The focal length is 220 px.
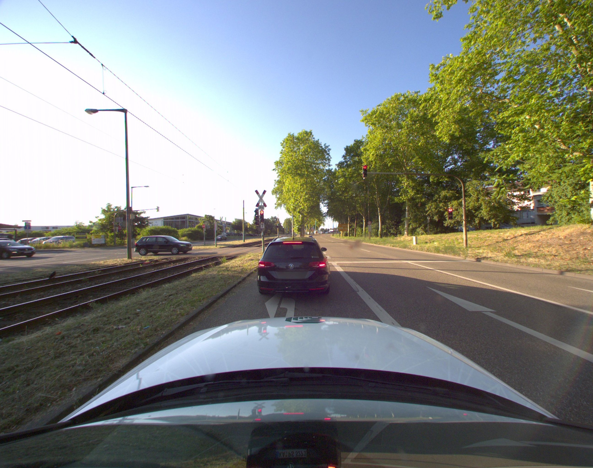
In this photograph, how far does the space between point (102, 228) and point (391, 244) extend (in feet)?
146

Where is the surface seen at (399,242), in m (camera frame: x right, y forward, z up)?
(10.84, 24.30, -1.06)

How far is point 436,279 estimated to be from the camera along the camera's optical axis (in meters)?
7.07

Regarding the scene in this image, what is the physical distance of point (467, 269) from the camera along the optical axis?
899 centimetres

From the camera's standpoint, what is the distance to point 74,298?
5.99m

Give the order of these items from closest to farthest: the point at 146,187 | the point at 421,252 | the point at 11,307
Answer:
the point at 11,307, the point at 421,252, the point at 146,187

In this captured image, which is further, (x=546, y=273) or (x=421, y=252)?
(x=421, y=252)

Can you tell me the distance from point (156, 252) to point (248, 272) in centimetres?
1471

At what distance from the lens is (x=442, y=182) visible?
34.5m

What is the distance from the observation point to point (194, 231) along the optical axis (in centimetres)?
6245

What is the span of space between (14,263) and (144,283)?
1652 cm

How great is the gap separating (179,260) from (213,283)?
9807 millimetres

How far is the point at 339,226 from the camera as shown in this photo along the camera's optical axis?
67.3 meters

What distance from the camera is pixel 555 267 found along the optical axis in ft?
27.1

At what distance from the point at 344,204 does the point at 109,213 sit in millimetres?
54616

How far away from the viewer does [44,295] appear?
6.35 meters

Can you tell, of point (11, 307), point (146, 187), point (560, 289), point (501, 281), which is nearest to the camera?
point (11, 307)

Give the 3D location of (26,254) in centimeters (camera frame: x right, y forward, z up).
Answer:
(-2436, 1970, -191)

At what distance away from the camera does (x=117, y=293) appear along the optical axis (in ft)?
21.3

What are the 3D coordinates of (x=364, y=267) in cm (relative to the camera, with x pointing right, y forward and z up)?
(283, 982, -151)

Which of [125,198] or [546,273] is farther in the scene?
[125,198]

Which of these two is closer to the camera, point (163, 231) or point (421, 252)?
point (421, 252)

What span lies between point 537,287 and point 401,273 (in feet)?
11.4
